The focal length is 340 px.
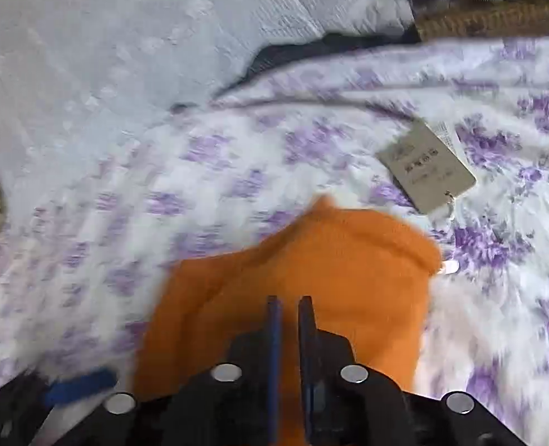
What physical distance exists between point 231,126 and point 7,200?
0.858m

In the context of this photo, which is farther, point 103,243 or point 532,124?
point 103,243

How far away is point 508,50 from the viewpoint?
0.782ft

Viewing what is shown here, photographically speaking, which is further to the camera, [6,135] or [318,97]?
[6,135]

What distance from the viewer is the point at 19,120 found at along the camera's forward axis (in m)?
0.704

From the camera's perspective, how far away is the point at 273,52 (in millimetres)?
537

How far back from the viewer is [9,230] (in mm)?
806

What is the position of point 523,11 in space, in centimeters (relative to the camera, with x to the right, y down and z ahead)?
(34.9, -30.0, 32.4)

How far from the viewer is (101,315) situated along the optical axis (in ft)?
0.948

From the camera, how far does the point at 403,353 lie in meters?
0.129

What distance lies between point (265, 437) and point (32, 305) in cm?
48.6

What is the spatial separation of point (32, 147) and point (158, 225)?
0.681 metres

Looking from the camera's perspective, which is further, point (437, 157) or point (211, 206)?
point (211, 206)

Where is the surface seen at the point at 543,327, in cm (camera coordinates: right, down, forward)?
(13.5, 5.4, 13.0)

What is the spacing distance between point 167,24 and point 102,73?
0.634 feet

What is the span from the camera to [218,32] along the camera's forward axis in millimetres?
530

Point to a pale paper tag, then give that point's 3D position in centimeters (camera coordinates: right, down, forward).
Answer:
[428,167], at (11.6, -4.2, 24.2)

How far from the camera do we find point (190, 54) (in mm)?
567
